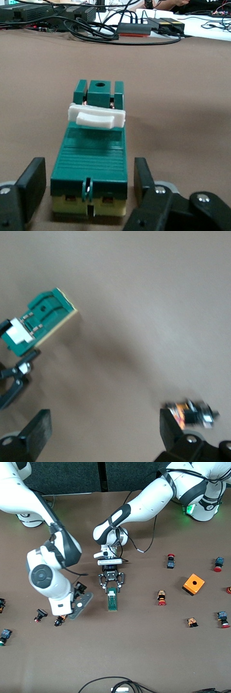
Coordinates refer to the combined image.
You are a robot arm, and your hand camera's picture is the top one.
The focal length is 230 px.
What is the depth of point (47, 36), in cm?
58.5
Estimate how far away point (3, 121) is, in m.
0.227
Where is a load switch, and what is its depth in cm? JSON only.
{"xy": [93, 148], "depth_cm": 14.8}
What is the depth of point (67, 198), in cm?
13.3
